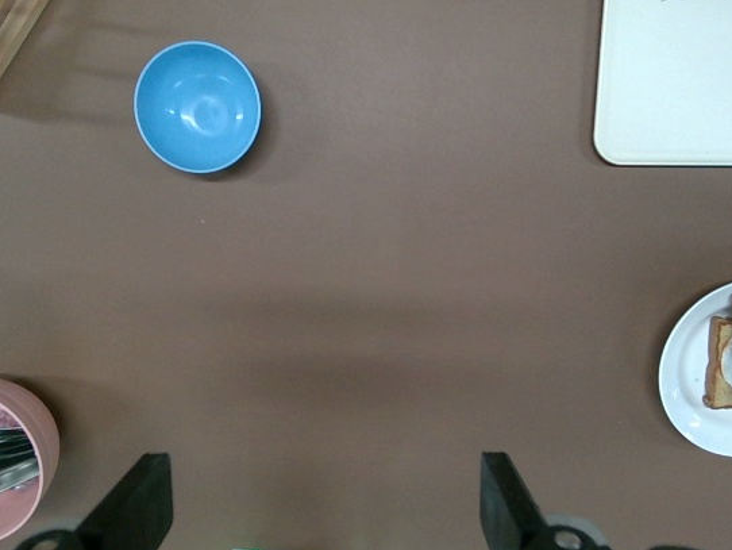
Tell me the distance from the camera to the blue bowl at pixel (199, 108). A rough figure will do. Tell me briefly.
Approximately 58 cm.
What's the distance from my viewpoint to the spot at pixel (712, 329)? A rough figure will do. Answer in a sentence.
I'd say 63 cm.
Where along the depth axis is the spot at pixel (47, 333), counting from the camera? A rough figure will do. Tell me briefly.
65 cm or so.
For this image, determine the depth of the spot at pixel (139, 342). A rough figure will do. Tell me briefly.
65 cm.
